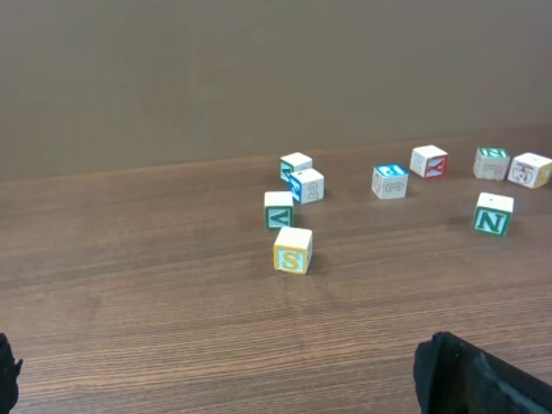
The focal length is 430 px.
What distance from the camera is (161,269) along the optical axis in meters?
0.40

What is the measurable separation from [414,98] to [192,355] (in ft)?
1.65

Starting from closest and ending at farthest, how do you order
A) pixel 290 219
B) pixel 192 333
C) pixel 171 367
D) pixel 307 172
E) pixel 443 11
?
pixel 171 367 < pixel 192 333 < pixel 290 219 < pixel 307 172 < pixel 443 11

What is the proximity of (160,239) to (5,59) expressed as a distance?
318mm

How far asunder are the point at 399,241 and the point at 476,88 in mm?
346

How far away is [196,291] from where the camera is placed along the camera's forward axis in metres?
0.37

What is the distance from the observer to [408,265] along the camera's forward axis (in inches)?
15.97

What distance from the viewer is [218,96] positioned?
0.58 m

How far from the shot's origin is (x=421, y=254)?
1.376 ft

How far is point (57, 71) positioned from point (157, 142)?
0.16m

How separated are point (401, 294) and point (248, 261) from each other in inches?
5.46

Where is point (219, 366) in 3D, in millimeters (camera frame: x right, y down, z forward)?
(-41, 115, 305)

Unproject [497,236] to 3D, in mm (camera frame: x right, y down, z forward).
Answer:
(215, 29, 445)

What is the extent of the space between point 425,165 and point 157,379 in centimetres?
41.2

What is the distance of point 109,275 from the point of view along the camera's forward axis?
0.39 meters

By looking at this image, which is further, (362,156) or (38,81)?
(362,156)

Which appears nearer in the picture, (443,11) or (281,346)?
(281,346)

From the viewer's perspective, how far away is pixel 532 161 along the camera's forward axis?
1.732 ft

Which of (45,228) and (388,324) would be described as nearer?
(388,324)

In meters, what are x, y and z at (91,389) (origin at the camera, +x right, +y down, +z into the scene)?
(-0.130, 0.129, 0.284)

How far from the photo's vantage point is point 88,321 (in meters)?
0.34

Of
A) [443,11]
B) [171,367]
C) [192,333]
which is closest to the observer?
[171,367]

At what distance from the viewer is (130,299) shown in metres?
0.36
